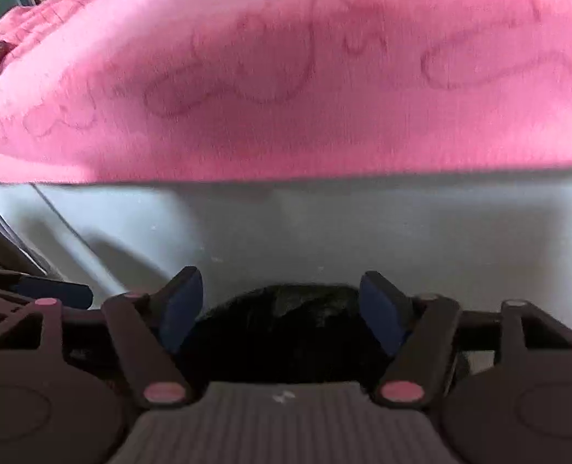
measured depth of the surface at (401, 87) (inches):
5.4
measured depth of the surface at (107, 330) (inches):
3.2
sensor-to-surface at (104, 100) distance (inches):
8.0
